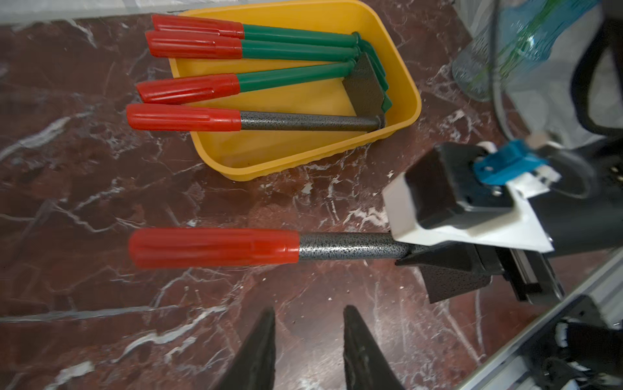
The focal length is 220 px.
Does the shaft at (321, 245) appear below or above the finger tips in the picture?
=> above
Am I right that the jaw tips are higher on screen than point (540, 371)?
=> yes
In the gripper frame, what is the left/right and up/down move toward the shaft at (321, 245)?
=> 0.9 centimeters to the right and 2.5 centimeters down
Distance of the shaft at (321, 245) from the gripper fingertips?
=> 8.0 centimeters
